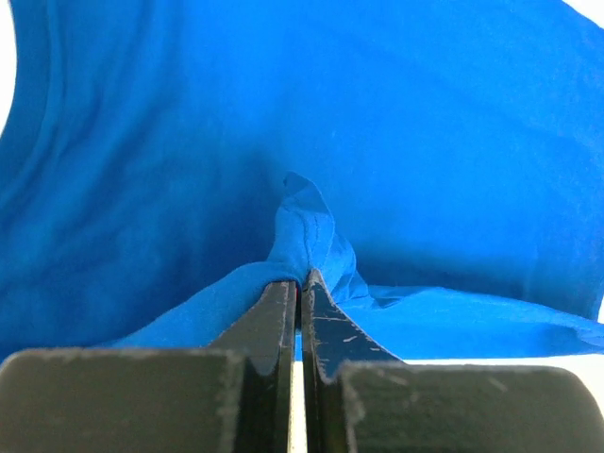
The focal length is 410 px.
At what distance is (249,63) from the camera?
0.274 meters

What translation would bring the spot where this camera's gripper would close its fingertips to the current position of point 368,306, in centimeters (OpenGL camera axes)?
(5.3, -4.2, -16.4)

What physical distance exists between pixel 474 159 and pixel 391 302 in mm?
159

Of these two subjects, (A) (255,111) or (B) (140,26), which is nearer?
(B) (140,26)

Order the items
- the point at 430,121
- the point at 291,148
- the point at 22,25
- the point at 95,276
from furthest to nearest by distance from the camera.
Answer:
1. the point at 430,121
2. the point at 291,148
3. the point at 95,276
4. the point at 22,25

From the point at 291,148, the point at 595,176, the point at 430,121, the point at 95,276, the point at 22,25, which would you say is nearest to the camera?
the point at 22,25

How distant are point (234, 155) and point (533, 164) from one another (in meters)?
0.313

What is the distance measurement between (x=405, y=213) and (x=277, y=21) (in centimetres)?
18.5

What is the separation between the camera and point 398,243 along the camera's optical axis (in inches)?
14.14

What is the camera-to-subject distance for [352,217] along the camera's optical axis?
33.3 centimetres

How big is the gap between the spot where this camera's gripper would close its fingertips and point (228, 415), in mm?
117

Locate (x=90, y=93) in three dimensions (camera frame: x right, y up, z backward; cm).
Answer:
(-12.4, 7.7, -23.5)

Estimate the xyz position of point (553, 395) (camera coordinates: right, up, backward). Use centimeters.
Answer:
(2.0, -1.3, -3.2)

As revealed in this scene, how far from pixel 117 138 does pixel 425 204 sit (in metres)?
0.254

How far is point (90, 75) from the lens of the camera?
23.3 centimetres

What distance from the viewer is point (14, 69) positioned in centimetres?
22.1

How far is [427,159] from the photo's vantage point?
1.165 ft

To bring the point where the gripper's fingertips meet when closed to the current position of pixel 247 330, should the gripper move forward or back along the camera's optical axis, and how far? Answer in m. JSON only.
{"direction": "back", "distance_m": 0.061}

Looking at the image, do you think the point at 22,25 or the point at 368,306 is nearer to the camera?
the point at 22,25

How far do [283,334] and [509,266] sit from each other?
16.08 inches

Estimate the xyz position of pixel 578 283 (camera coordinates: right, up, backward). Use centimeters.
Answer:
(33.2, -6.9, -48.8)

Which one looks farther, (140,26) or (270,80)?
(270,80)

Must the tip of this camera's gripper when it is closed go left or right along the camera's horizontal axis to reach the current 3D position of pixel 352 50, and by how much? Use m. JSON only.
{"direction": "right", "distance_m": 0.039}

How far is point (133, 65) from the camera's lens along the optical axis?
9.53 inches

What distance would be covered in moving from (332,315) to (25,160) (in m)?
0.217

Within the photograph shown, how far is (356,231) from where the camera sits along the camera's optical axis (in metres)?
0.337

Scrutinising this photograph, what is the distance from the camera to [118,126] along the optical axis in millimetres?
245
